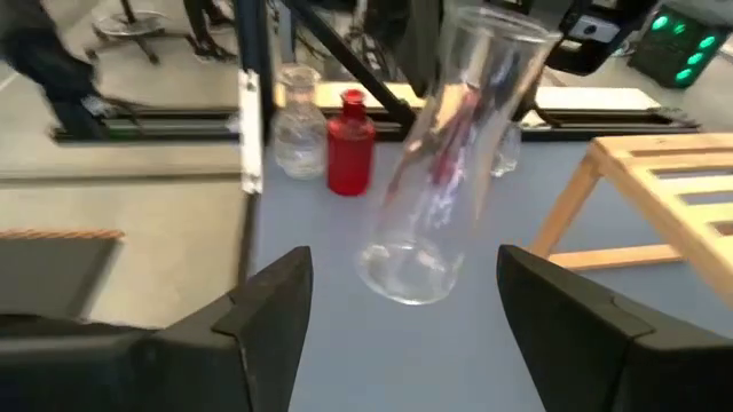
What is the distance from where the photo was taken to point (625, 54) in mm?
2771

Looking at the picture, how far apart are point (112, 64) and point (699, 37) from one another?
11.813 feet

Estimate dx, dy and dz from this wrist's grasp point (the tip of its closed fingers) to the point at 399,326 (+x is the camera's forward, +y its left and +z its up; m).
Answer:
(0.243, -0.022, -0.099)

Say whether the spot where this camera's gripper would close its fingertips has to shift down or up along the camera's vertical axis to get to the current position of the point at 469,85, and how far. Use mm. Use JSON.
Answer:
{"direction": "up", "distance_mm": 68}

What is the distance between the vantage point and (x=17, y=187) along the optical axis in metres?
1.521

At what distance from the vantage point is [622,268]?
16.73 inches

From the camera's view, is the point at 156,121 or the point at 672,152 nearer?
the point at 672,152

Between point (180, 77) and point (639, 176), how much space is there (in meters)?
2.403

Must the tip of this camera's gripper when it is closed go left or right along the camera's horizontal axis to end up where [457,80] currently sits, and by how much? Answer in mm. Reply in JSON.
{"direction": "right", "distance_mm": 29}

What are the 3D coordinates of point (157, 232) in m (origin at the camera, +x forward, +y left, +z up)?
(1.416, 0.794, -0.115)

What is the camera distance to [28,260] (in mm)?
1276

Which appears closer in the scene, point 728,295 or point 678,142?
point 728,295

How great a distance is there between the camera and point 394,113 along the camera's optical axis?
54.5cm

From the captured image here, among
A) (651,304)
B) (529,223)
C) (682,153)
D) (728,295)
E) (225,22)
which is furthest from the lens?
(225,22)

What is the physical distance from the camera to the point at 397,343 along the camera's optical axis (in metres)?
0.340

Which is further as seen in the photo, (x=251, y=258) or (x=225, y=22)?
(x=225, y=22)

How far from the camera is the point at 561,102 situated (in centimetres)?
68.7

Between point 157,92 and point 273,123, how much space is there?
1.902m

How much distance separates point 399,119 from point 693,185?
0.362 meters

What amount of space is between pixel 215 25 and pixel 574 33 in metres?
3.063

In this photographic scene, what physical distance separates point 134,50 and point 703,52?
3611mm

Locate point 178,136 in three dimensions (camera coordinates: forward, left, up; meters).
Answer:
(0.522, 0.263, 0.093)

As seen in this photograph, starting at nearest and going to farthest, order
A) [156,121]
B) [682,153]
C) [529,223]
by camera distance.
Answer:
[682,153], [529,223], [156,121]

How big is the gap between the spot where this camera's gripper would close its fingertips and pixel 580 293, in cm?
4.8

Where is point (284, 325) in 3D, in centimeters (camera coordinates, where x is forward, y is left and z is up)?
(8.2, 1.8, -2.7)

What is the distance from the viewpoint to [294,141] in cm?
45.5

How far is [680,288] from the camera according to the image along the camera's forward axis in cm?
41.1
